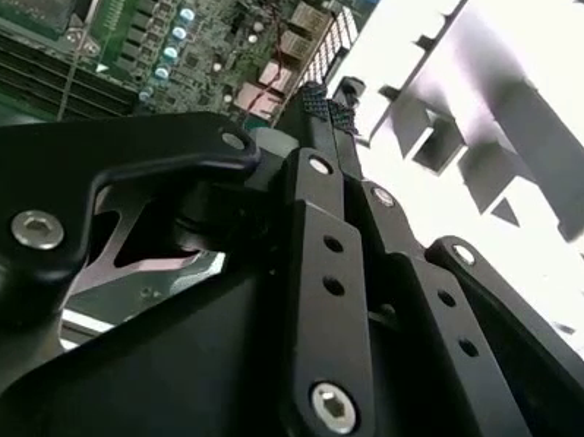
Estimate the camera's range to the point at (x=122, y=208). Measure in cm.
In this image, the depth of the point at (x=122, y=208) is roughly 9 centimeters.
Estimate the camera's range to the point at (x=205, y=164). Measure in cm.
In this image, the depth of the point at (x=205, y=164) is roughly 10 centimeters.
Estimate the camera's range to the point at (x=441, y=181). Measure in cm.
In this image, the depth of the point at (x=441, y=181) is roughly 43 centimeters.
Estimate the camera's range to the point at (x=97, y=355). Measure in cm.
In this image, the depth of the point at (x=97, y=355) is roughly 7 centimeters.
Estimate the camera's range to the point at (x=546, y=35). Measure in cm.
In this image, the depth of the point at (x=546, y=35) is roughly 36 centimeters.
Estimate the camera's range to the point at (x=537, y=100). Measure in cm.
In this image, the depth of the point at (x=537, y=100) is roughly 36 centimeters.
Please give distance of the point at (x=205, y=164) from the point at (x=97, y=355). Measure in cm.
Between the point at (x=205, y=164) and the point at (x=97, y=355), the distance is 5 centimeters.
